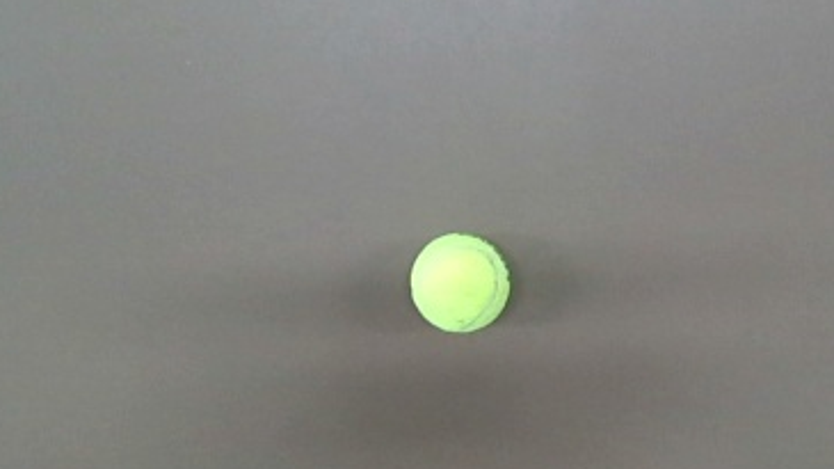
A grasp on the tennis ball at (458, 275) requires a jaw opening of about 6.4 centimetres.
